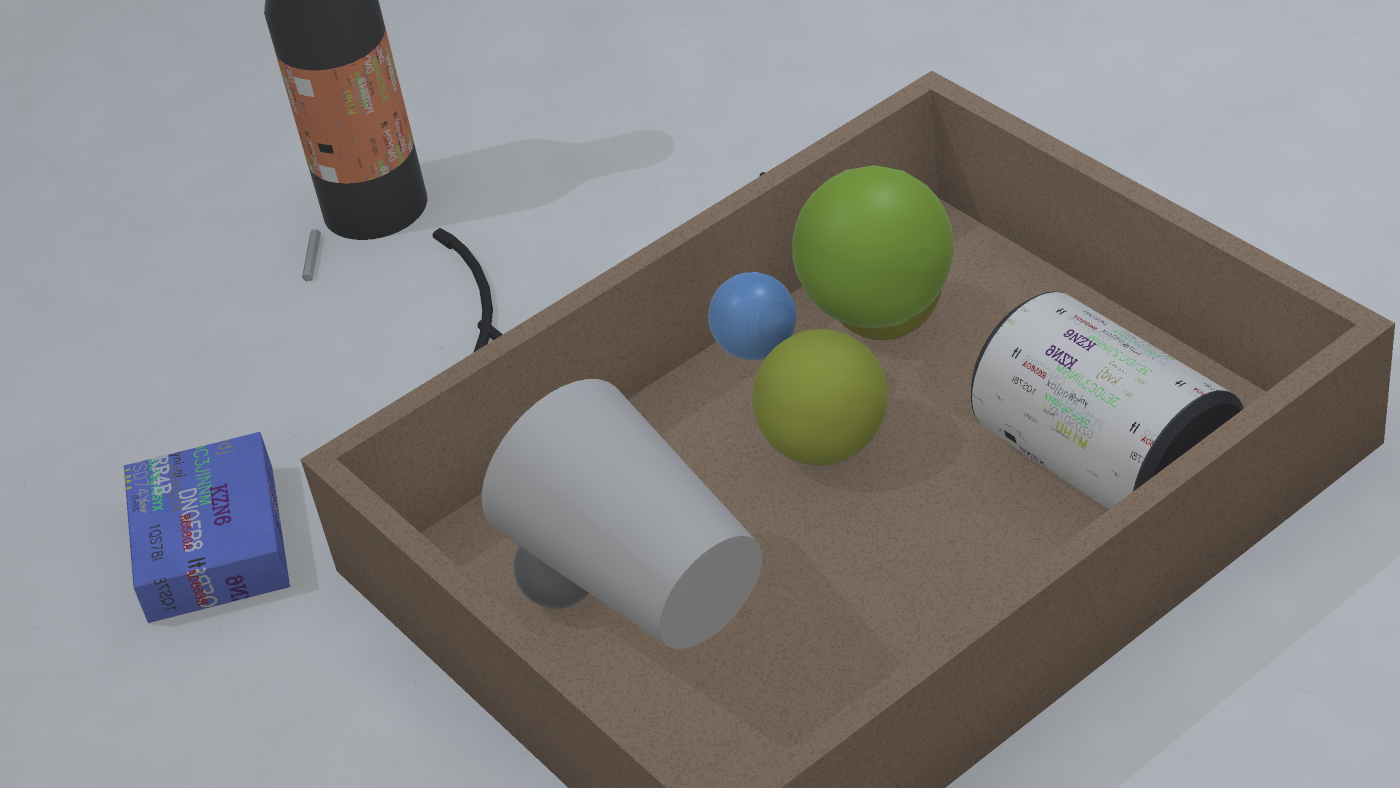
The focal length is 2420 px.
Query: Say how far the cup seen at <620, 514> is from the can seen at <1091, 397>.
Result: About 0.225 m
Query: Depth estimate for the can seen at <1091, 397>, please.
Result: About 1.081 m
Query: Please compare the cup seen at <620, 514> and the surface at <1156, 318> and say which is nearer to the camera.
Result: The cup seen at <620, 514>
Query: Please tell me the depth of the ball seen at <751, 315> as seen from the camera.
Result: About 1.153 m
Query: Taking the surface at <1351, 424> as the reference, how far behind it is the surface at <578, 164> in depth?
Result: About 0.270 m
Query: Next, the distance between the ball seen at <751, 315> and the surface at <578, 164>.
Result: About 0.259 m
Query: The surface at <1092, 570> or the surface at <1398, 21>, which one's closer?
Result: The surface at <1092, 570>
